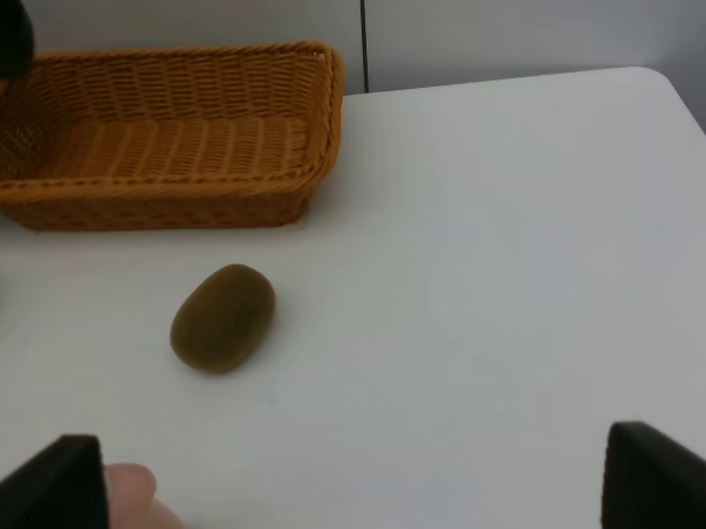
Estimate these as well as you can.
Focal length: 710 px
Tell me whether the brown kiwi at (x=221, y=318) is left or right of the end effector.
left
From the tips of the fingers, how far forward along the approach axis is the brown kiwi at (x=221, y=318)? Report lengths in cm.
31.3
